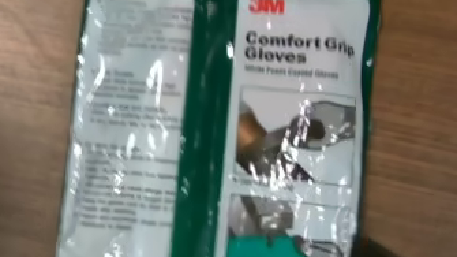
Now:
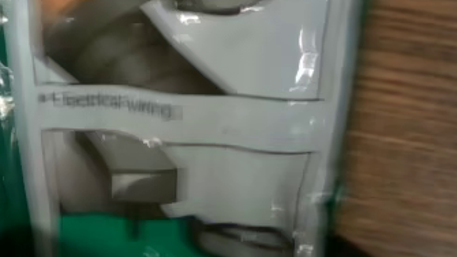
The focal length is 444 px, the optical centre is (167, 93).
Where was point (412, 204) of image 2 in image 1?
[384, 247]
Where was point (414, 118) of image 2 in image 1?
[380, 204]
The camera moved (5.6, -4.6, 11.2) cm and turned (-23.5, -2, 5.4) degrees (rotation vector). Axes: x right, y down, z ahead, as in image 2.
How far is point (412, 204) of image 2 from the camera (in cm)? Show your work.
In image 1: (384, 247)
Lens distortion: small
Corrected for the turn = (384, 247) rotated by (23.5, 2, -5.4) degrees = (398, 39)
Disparity in y = 39 - 204 = -165 px
Pixels from centre = 39 - 93 = -54 px
Depth = (focal length · move down - pixels from centre · move ahead) / disparity = (444 · (-4.6) - (-54) · 11.2) / (-165) = (-2042.4 - (-604.8)) / (-165) = -1437.6 / (-165) = 8.7 cm
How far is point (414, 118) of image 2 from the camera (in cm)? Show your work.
In image 1: (380, 204)
Lens distortion: small
Corrected for the turn = (380, 204) rotated by (23.5, 2, -5.4) degrees = (399, -2)
Disparity in y = -2 - 118 = -120 px
Pixels from centre = -2 - 93 = -95 px
Depth = (focal length · move down - pixels from centre · move ahead) / disparity = (444 · (-4.6) - (-95) · 11.2) / (-120) = (-2042.4 - (-1064)) / (-120) = -978.4 / (-120) = 8.2 cm
